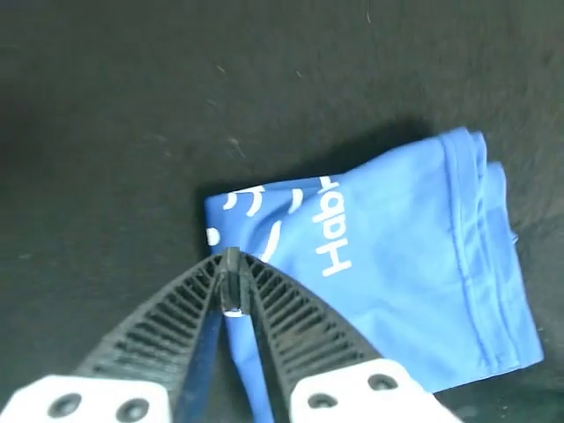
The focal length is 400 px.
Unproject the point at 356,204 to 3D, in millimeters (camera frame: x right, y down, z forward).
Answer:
(43, -4, 228)

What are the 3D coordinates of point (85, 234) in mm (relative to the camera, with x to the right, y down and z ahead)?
(-135, 15, 274)

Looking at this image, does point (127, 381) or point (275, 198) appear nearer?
point (127, 381)

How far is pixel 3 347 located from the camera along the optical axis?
0.898ft

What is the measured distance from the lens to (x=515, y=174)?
9.46 inches

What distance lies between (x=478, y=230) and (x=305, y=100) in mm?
134

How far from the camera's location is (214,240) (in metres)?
0.230

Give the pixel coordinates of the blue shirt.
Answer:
(405, 265)

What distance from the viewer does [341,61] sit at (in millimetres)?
265

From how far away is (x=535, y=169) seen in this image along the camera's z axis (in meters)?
0.239

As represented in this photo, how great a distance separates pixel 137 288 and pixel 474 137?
22.8 cm

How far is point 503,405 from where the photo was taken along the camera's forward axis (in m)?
0.229

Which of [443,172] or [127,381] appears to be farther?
[443,172]

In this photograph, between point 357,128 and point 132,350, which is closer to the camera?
point 132,350

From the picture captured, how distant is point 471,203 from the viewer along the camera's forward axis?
22.3 cm

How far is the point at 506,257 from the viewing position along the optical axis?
0.226m

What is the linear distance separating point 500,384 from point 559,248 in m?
0.086

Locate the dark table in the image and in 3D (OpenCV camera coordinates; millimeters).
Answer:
(132, 107), at (-105, -74, 281)
